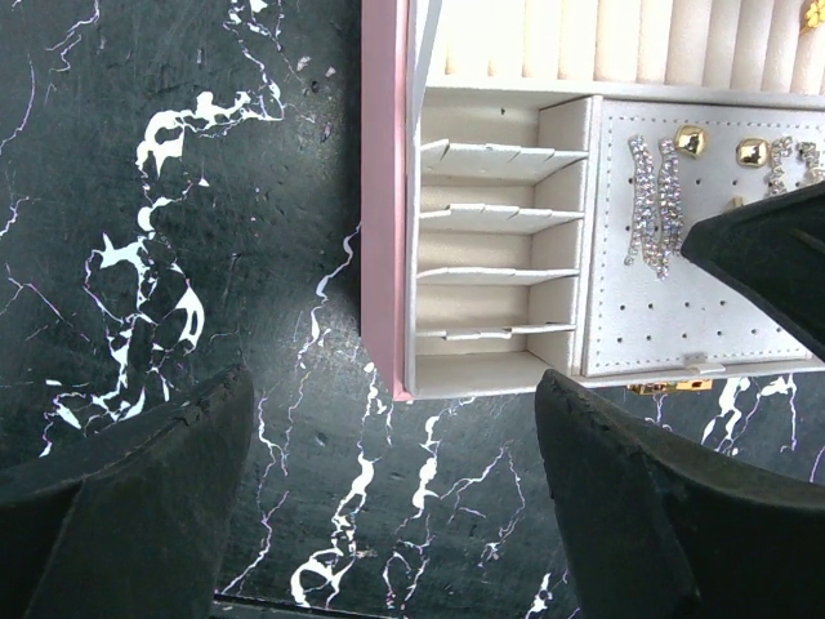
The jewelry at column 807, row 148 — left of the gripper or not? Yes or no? no
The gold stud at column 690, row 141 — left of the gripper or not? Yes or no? no
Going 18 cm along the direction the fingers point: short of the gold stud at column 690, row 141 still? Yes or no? no
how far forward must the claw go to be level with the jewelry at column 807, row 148 10 cm more.
